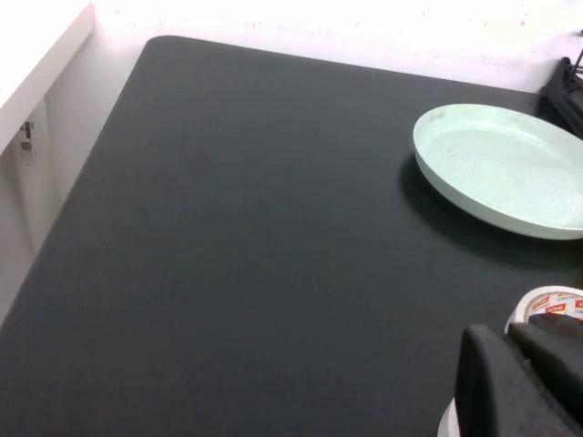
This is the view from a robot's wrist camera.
the point at x=552, y=260 distance from viewpoint (inches) ... 16.5
more remote of the point at x=575, y=414 and the point at x=573, y=309 ... point at x=573, y=309
the point at x=311, y=336/the point at x=204, y=94 closer to camera ... point at x=311, y=336
the point at x=332, y=326 distance from lens (inches) ... 13.2
the point at x=552, y=260–the point at x=575, y=414 distance (inches) ... 14.6
estimated 3D distance, the point at x=204, y=94 to the point at x=573, y=309 (inches) ... 14.3
